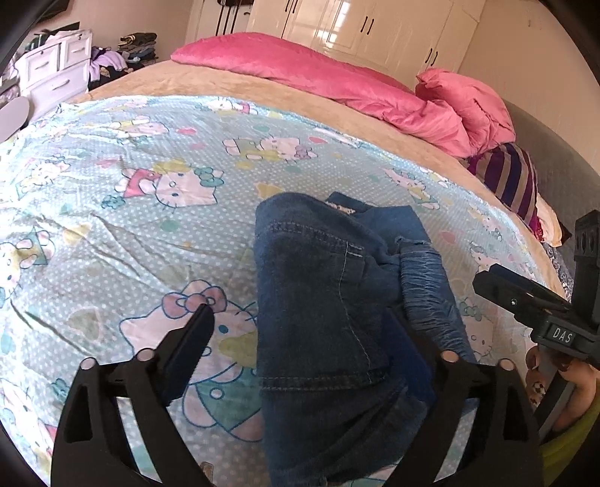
am i right that pixel (235,389) is further from camera than pixel (128,237) nope
am i right that pixel (300,389) is further from camera than pixel (475,138) nope
How far into the scene is pixel (146,266), counting from the camera? Reply in plain English. The distance from the camera to pixel (146,266) comes out to 14.8 cm.
If you measured straight from pixel (128,237) to pixel (221,261) with a ruler, what would you get? Reply in plain English. distance from pixel (128,237) to pixel (221,261) is roughly 8.8 cm
What's the 3D distance pixel (332,235) to pixel (235,389)? Reply in plain English. The distance from pixel (332,235) to pixel (235,389) is 11.7 cm.
Camera distance of pixel (221,261)? Reply in plain English. Pixel (221,261) has a depth from the camera of 17.2 cm.
what is distance of pixel (332,235) to the camera
Reply in plain English. Pixel (332,235) sits 15.3 cm from the camera.
Length of the straight line joining pixel (300,389) and pixel (146,266)? Reply in plain English. The direct distance between pixel (300,389) and pixel (146,266) works out to 14.0 cm.
